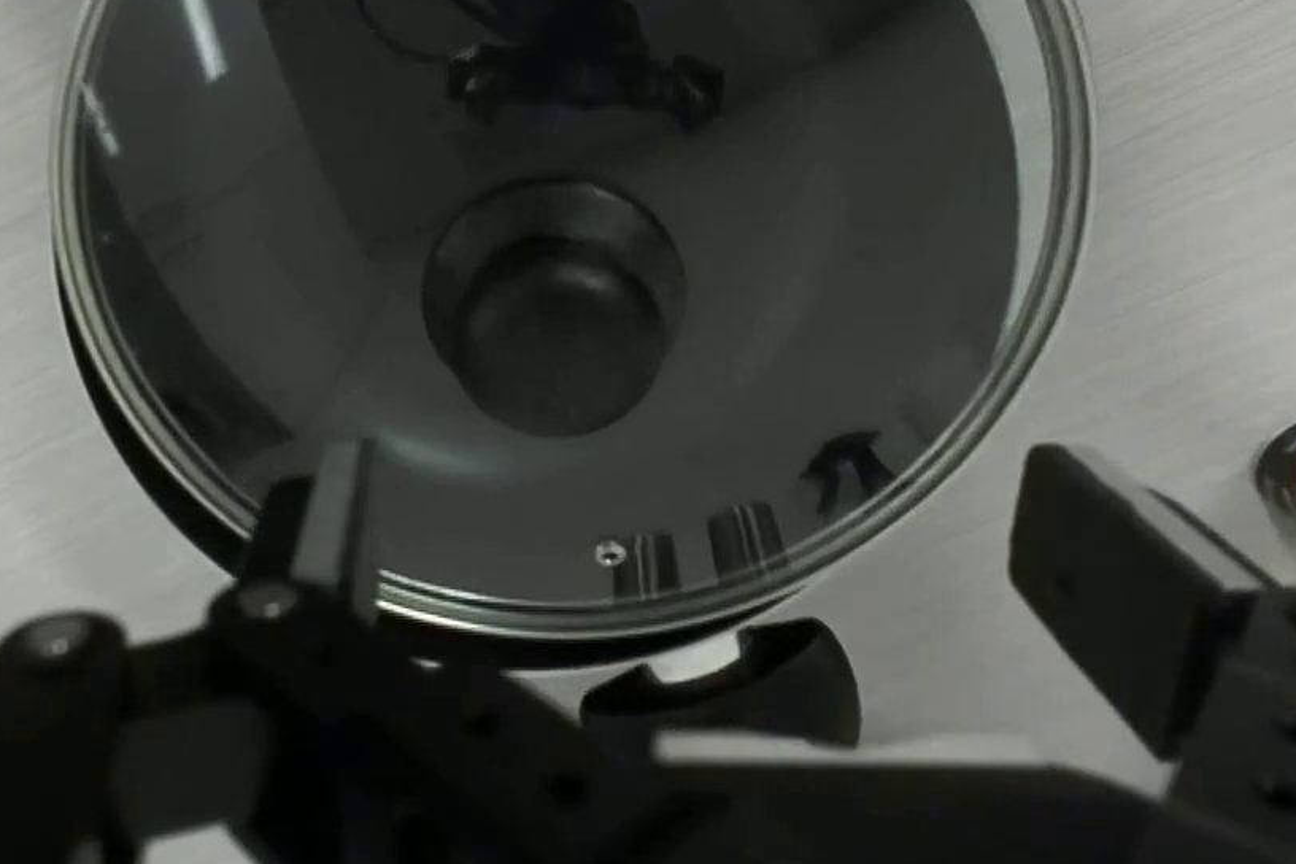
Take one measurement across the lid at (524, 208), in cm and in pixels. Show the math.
Physical span ≈ 24.8 cm
Edge pixels: (59, 208), (1083, 208)
Span in pixels = 1083 − 59 = 1024 px
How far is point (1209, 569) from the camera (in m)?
0.13
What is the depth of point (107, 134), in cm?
29.9
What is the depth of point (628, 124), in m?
0.38
